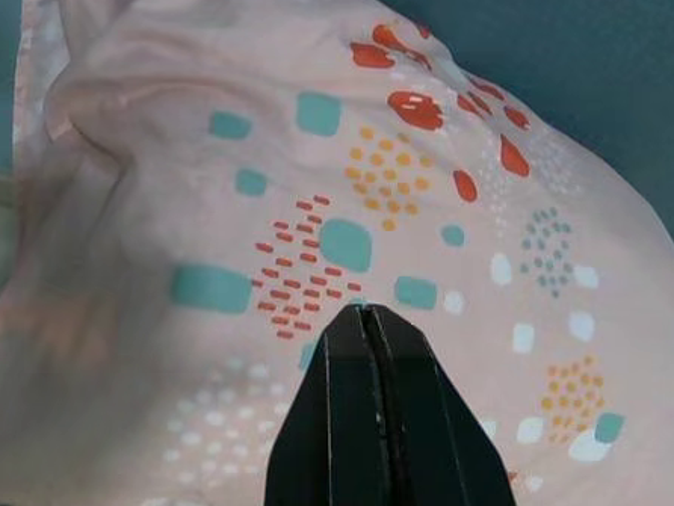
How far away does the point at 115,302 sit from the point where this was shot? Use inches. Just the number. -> 10.4
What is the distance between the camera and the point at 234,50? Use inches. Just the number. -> 11.7
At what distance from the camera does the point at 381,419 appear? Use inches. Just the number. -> 3.1
